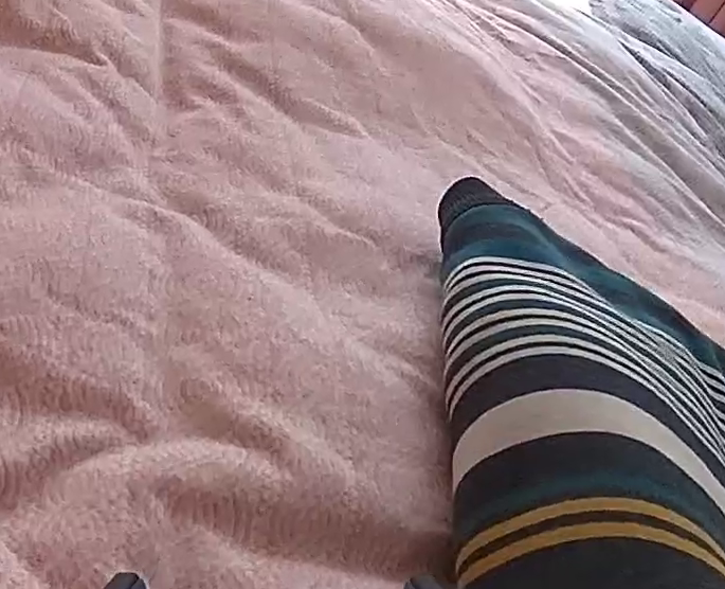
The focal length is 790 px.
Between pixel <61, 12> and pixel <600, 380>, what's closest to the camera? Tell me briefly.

Pixel <600, 380>.

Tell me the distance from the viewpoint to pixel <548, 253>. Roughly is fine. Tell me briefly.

Around 306 mm.

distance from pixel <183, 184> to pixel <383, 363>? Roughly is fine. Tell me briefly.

116 mm

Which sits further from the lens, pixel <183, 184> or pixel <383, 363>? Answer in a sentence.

Pixel <183, 184> is the more distant one.

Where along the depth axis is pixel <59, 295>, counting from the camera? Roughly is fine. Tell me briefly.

Approximately 228 mm.

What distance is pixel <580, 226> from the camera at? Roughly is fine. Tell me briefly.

Depth: 474 mm.

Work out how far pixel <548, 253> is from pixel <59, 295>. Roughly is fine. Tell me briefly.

Roughly 182 mm in a straight line.

